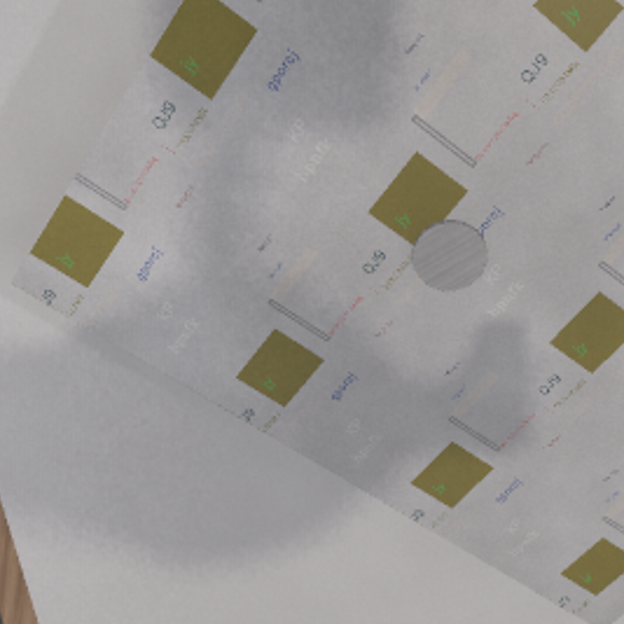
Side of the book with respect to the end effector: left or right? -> right
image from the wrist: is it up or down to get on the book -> up
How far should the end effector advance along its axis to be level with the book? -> approximately 10.8 cm
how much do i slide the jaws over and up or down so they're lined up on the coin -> right: 2.3 cm, up: 1.5 cm
